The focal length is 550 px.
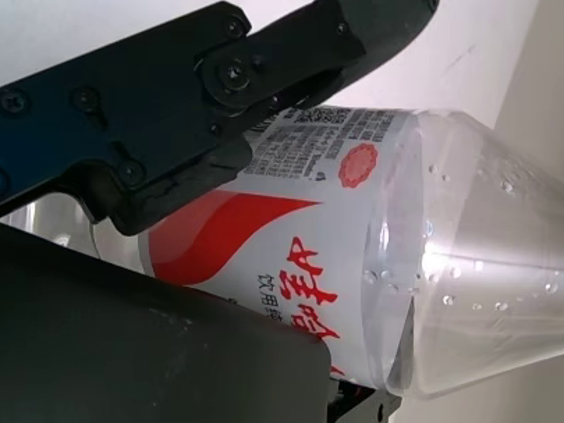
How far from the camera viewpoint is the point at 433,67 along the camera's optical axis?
45.7 centimetres

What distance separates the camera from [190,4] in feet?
0.661

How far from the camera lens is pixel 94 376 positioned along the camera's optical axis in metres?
0.061

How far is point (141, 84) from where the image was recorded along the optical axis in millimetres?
78

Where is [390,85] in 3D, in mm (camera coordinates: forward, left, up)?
(382, -77, 89)

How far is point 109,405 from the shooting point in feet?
0.204

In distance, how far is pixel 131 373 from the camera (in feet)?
0.210

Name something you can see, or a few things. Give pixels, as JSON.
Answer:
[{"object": "red-and-white label", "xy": [297, 269]}]

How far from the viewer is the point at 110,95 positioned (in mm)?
76

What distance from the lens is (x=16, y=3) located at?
0.147 meters

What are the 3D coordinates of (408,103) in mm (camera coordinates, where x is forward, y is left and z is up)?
(421, -98, 84)
